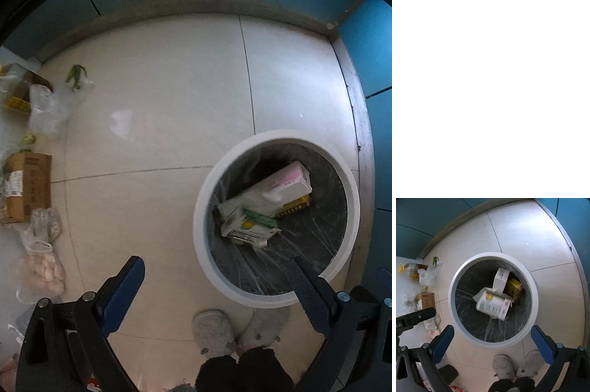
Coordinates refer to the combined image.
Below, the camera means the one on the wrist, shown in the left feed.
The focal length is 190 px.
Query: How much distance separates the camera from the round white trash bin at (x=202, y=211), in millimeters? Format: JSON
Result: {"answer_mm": 213}
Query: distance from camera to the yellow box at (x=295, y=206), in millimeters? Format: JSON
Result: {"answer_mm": 308}
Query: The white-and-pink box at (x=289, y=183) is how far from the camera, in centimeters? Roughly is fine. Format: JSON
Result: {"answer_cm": 25}
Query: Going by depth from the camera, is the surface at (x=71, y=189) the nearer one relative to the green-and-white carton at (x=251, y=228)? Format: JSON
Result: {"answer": false}
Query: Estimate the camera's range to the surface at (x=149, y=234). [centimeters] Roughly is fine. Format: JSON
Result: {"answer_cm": 46}
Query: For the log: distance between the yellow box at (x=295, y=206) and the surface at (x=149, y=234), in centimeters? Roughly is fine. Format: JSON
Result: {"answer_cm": 35}
